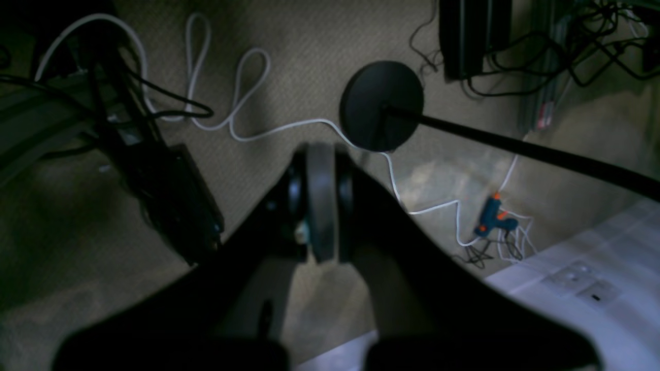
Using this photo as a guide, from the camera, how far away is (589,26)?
2.328 feet

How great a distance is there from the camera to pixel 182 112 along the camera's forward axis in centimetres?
42.3

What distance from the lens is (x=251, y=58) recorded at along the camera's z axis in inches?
17.44

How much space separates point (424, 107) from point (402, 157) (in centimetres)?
12.1

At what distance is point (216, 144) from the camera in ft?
1.546

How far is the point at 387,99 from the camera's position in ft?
1.845

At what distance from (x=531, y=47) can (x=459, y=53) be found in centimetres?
24.5

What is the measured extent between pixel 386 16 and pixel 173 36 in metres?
0.350

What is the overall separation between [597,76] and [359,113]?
0.767 meters

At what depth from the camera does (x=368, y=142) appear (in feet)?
1.917

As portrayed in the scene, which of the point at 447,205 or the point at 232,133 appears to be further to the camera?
the point at 447,205

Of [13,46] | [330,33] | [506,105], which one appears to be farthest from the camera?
[506,105]

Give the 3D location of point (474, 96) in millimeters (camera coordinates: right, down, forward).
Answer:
(336, -210, 661)

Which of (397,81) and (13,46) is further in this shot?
(397,81)

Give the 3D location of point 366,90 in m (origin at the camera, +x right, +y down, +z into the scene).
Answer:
(0.068, -0.181, 0.537)

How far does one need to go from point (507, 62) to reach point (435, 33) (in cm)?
24.1

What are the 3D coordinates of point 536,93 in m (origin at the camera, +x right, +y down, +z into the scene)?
(0.538, -0.243, 0.735)

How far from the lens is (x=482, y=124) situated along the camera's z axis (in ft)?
2.311

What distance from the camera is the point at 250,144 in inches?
19.45

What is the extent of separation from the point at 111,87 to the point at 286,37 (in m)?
0.257

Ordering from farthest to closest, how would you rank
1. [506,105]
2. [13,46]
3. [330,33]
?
[506,105] → [330,33] → [13,46]

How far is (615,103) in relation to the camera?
88.2 cm

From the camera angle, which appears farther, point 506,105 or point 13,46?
point 506,105
